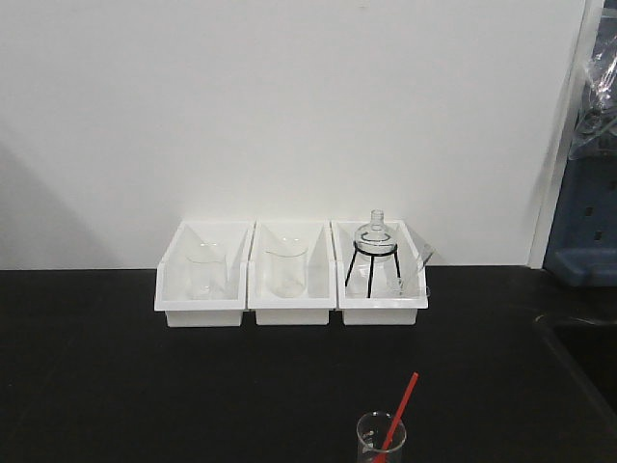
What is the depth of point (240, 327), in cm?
85.1
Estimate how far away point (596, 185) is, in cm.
95.4
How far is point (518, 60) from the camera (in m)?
0.882
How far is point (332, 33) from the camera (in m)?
0.859
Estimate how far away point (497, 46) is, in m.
0.876
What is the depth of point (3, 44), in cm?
85.0
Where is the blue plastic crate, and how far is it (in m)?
(581, 250), 1.006 m
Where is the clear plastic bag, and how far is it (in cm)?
(594, 136), 84.2 cm
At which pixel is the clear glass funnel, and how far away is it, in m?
(414, 255), 0.885 m
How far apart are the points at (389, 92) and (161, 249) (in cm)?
57.5
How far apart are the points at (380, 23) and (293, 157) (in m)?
0.293
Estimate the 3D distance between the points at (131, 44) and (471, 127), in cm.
66.3
